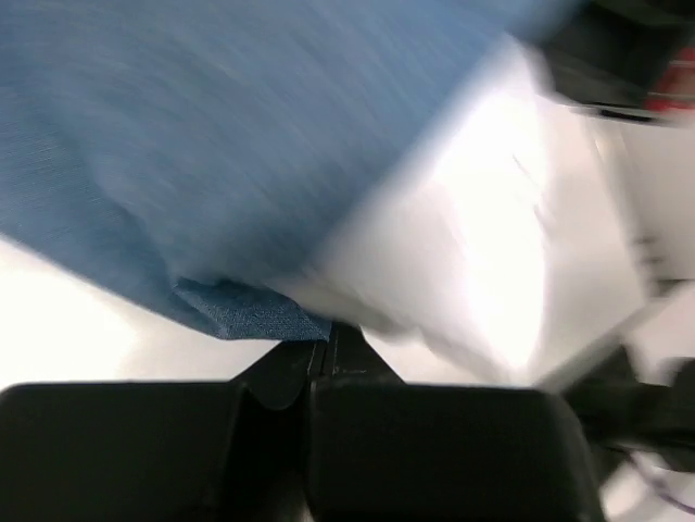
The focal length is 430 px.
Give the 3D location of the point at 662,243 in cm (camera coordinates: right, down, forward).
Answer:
(45.1, -2.5, 61.2)

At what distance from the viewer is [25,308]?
24.7cm

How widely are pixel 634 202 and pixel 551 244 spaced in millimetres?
226

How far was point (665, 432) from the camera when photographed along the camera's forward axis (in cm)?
36.4

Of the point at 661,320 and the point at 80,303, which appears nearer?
the point at 80,303

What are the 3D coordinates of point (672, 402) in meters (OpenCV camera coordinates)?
(0.278, 0.123, 0.366)

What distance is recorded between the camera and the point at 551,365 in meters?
0.45

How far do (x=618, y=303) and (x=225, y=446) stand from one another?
1.941 ft

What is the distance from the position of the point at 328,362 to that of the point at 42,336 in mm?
238

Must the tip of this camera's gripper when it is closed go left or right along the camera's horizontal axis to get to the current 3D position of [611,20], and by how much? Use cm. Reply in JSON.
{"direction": "right", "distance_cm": 8.8}

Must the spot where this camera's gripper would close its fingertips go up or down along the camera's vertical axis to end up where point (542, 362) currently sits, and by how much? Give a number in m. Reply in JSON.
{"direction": "down", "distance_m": 0.089}

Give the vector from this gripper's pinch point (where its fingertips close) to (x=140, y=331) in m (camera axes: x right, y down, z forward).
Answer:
(-0.130, 0.029, 0.124)

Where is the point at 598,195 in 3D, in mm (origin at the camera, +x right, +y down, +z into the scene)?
(320, -85, 548)

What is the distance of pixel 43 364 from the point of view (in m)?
0.25

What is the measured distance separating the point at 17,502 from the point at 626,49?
17.2 centimetres

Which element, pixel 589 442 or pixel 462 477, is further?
pixel 589 442

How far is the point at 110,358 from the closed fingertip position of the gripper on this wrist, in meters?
0.19

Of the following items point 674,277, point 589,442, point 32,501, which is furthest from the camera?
point 674,277

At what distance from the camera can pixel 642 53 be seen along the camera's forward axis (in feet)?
0.43

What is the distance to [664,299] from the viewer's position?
0.56 m

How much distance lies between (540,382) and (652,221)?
353 millimetres

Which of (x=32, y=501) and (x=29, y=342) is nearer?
(x=32, y=501)

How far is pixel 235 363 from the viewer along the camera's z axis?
29.7cm

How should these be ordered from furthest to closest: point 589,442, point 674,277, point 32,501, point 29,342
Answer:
1. point 674,277
2. point 589,442
3. point 29,342
4. point 32,501

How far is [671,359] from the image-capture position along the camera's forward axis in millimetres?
544

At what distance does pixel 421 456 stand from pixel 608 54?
15.0 cm

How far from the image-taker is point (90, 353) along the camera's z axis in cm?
25.8
